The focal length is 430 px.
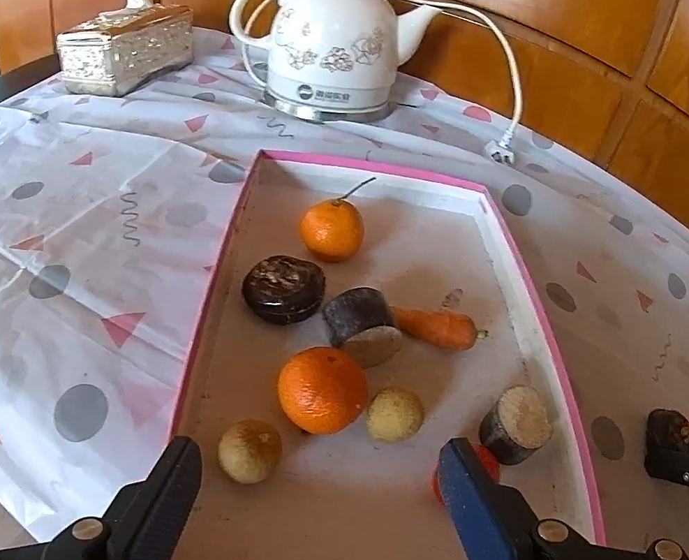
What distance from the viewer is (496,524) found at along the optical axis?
0.227ft

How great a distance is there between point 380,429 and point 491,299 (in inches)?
5.52

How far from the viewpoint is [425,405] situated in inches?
8.29

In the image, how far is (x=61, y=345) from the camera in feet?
0.644

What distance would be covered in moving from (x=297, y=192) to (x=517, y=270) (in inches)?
6.83

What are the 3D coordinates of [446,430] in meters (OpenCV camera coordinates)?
(0.052, 0.074, 0.202)

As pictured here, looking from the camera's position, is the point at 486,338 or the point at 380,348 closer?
the point at 380,348

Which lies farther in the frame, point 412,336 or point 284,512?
point 412,336

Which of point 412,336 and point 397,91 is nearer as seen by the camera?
point 412,336

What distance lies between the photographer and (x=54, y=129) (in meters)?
0.383

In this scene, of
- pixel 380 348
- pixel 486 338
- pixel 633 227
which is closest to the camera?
pixel 380 348

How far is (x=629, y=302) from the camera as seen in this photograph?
335 mm

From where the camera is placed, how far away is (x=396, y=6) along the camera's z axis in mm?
487

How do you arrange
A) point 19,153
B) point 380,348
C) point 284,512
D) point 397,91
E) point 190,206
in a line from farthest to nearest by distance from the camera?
point 397,91 → point 19,153 → point 190,206 → point 380,348 → point 284,512

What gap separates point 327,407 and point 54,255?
0.216m

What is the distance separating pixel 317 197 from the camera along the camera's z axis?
1.081 feet

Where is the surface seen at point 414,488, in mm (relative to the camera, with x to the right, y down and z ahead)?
(33, 93, 176)

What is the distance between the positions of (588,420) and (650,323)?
0.172 metres

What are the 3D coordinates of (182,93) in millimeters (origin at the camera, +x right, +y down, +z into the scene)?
(-196, -238, 474)

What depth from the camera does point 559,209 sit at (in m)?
0.384

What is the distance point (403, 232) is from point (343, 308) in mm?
125

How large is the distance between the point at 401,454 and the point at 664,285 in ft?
1.255

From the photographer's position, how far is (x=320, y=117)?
0.457m
